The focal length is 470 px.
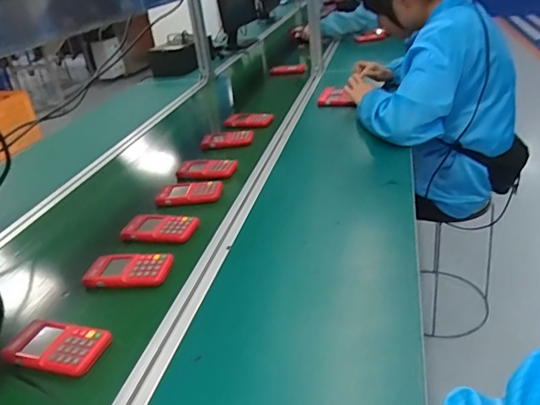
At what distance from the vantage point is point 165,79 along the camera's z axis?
5.824 feet

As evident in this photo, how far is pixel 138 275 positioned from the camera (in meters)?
0.696

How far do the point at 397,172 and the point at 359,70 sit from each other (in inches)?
17.40

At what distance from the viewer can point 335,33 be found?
199.5 centimetres

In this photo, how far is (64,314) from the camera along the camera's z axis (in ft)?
2.964

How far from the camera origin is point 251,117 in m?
1.216

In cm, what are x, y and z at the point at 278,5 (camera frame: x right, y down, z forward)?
(4.5, -106.4, 251.1)

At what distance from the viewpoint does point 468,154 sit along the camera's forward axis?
1149 millimetres

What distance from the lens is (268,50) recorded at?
2340mm

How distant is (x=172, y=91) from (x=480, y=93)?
3.695 feet

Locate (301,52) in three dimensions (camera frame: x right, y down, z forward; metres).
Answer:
(0.158, -0.746, 2.318)

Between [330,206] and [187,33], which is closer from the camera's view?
[330,206]

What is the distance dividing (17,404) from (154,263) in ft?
1.377

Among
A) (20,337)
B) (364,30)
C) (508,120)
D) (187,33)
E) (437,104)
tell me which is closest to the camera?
(20,337)

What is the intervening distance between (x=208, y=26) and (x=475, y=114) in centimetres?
119.9

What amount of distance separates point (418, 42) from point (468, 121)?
0.785 feet

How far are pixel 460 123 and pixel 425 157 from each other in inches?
4.52

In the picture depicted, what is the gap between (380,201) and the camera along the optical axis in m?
0.858

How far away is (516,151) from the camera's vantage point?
118.0cm

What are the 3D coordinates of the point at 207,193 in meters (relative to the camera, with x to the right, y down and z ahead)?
(-0.125, -0.019, 0.923)

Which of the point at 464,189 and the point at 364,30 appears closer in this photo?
the point at 464,189

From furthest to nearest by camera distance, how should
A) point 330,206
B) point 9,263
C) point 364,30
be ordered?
point 9,263
point 364,30
point 330,206

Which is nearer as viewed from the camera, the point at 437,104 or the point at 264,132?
the point at 437,104
